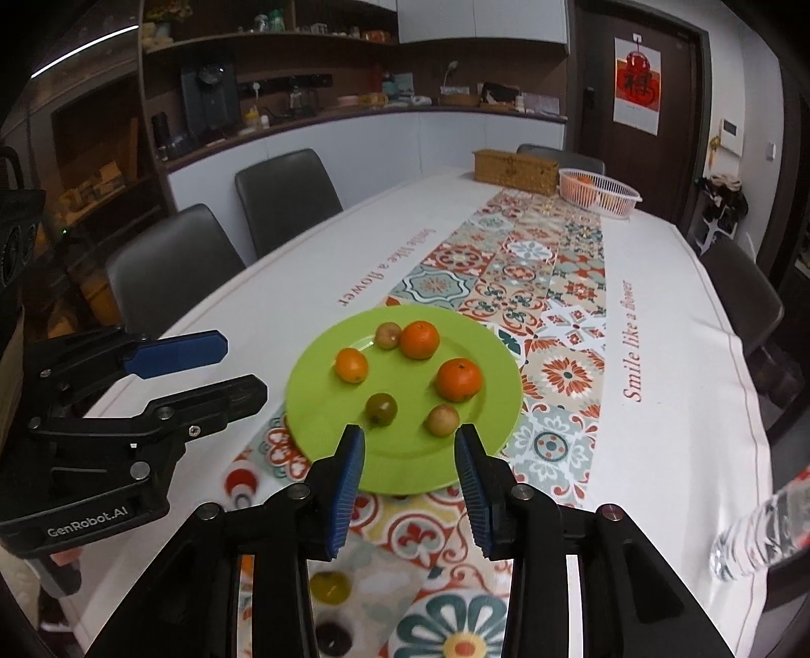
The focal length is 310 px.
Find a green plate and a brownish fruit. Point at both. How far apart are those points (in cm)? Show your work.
Green plate: at (406, 460), depth ≈ 23.5 cm
Brownish fruit: at (443, 419), depth ≈ 24.2 cm
Offset in the image plane ≈ 4.3 cm
Depth offset = 24.2 - 23.5 = 0.7 cm
Distance = sqrt(offset in the image plane^2 + depth offset^2) = sqrt(4.3^2 + 0.7^2) = 4.4 cm
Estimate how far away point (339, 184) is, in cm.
123.8
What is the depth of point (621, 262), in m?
0.483
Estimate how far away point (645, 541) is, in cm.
4.9
